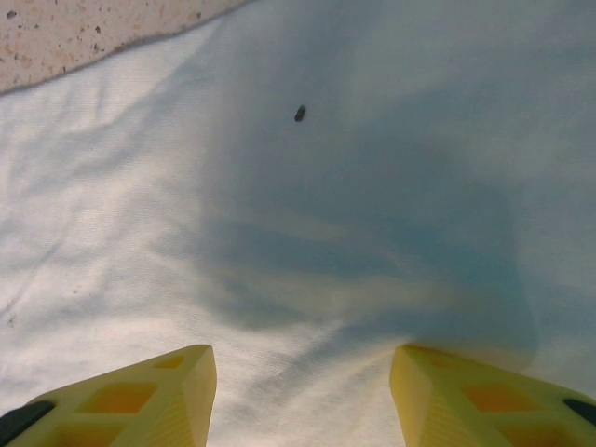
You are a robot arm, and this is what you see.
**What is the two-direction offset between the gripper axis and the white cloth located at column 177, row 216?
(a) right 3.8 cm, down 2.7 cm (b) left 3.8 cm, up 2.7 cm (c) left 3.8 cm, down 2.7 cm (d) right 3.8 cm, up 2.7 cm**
(b)

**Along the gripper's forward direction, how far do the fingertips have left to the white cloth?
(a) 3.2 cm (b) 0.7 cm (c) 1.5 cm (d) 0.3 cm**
(a)

